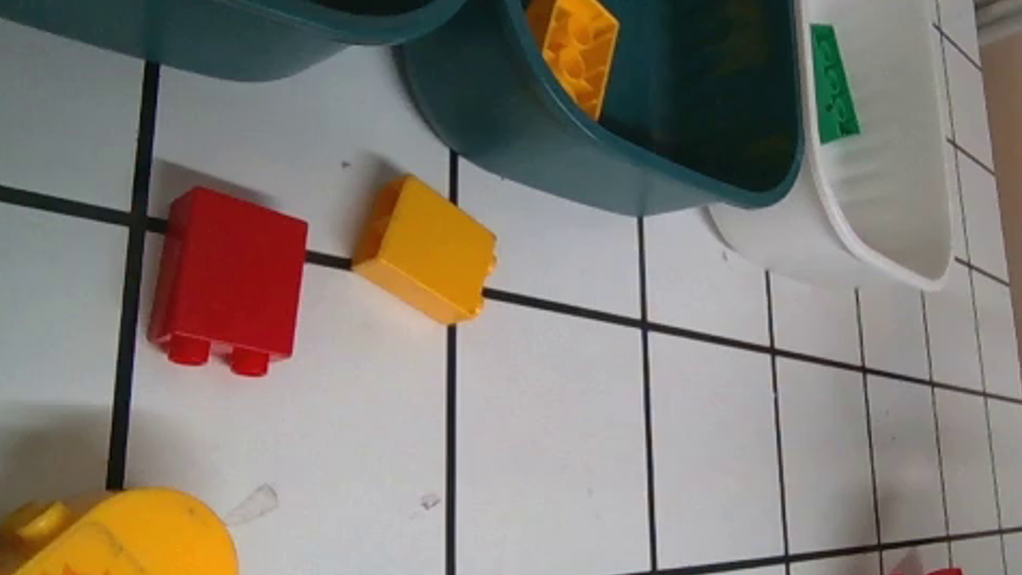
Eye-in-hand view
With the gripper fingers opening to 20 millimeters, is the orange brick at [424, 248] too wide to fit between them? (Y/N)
Y.
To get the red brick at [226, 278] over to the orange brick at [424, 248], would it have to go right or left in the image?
Right.
